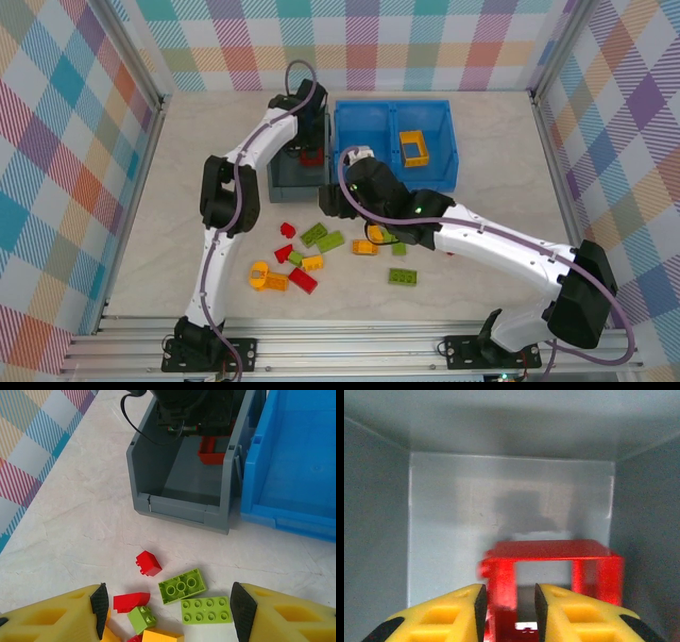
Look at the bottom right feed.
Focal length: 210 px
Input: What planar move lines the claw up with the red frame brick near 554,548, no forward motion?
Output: 21 mm right and 14 mm up
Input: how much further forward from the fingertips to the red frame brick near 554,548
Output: 15 mm
